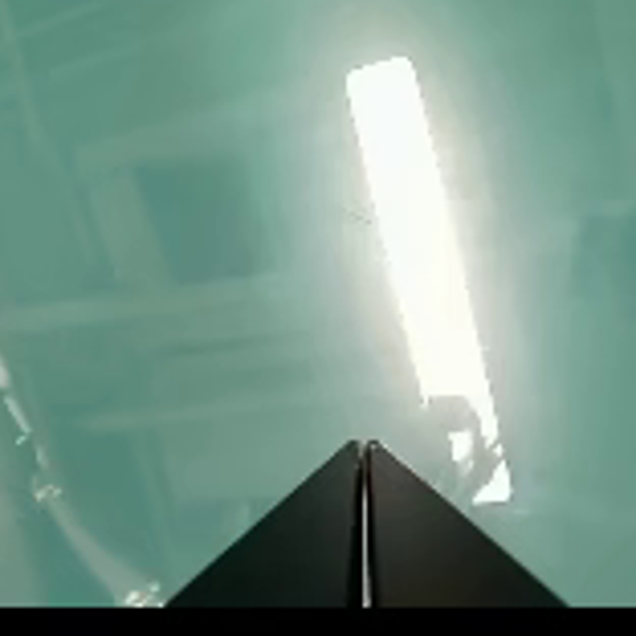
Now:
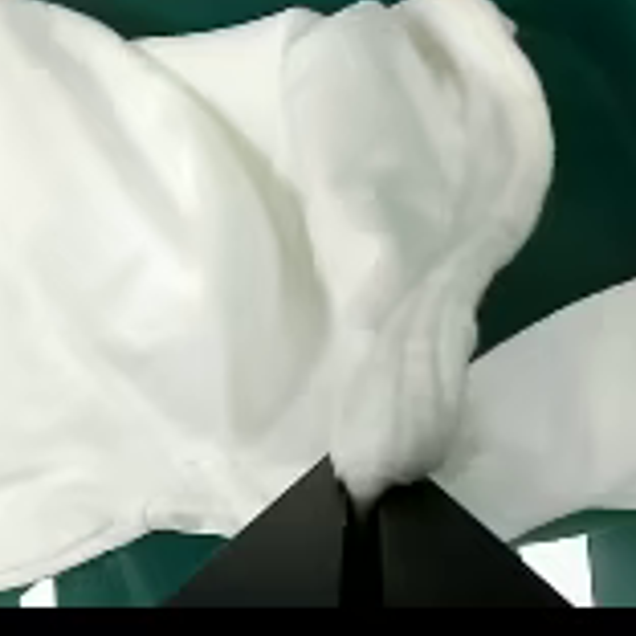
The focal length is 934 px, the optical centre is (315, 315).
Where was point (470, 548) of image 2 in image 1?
on the gripper
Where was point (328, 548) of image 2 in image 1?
on the gripper
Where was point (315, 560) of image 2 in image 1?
on the gripper
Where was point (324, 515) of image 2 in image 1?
on the gripper
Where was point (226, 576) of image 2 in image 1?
on the gripper
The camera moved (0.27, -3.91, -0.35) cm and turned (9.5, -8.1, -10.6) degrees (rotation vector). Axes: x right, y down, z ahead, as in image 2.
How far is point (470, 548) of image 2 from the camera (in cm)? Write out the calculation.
Same point in image 1: it moves with the camera, so can't triangulate
Depth: about 14.1 cm
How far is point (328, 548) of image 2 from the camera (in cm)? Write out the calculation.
Same point in image 1: it moves with the camera, so can't triangulate
Depth: about 14.2 cm
